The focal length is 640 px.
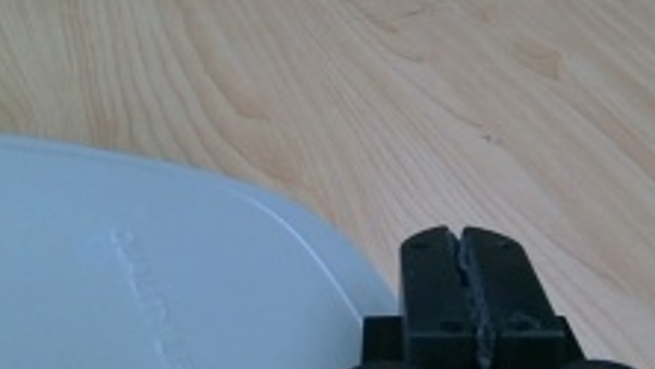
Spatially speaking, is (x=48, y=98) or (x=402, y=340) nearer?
(x=402, y=340)

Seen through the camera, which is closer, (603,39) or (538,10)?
(603,39)

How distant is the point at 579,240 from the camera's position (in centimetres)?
26.7

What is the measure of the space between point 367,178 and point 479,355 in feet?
0.737

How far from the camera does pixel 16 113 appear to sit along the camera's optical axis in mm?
349

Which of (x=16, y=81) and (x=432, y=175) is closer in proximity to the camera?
(x=432, y=175)

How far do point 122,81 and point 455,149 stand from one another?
0.603ft

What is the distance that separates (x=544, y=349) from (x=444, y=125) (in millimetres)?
259

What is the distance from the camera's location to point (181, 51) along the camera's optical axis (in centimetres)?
38.5

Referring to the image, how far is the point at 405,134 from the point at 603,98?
11.3 cm

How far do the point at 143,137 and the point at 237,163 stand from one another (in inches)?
2.08

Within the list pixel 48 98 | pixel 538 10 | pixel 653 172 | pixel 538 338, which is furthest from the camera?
pixel 538 10

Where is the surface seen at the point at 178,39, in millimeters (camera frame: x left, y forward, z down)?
(85, 393, -83)

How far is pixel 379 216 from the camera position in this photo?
28.4cm

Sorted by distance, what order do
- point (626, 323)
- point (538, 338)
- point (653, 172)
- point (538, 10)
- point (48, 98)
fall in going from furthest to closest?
point (538, 10) > point (48, 98) > point (653, 172) > point (626, 323) > point (538, 338)

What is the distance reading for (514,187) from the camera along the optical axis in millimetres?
292

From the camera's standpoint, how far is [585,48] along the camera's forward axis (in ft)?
1.223

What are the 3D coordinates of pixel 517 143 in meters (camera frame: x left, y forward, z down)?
(-0.095, 0.315, -0.021)

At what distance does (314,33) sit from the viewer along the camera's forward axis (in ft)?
1.286

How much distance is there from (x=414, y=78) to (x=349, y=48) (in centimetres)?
4.7

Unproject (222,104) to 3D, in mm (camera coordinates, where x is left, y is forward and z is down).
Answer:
(53, 348, -41)

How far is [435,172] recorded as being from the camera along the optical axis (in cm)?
30.1

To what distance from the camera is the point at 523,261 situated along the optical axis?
9.6 cm
